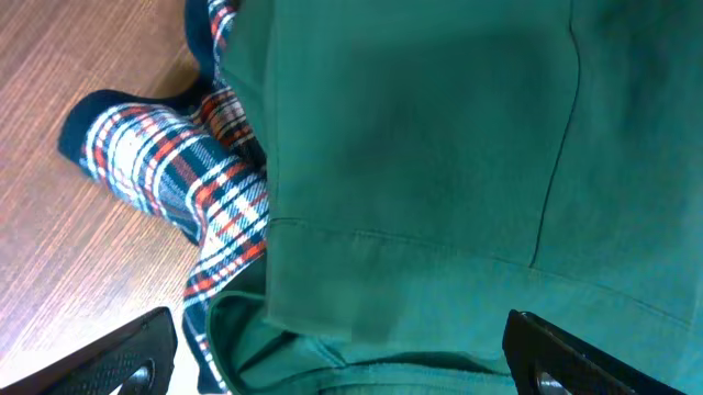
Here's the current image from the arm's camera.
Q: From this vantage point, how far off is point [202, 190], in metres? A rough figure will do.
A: Around 0.18 m.
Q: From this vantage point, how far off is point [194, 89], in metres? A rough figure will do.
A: Around 0.26 m.
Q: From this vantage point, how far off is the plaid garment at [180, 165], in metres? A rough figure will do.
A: Around 0.19 m.
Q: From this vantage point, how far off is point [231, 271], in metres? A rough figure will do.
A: Around 0.19 m.
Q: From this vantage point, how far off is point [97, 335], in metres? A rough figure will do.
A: Around 0.26 m.
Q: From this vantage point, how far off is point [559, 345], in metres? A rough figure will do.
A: Around 0.07 m.
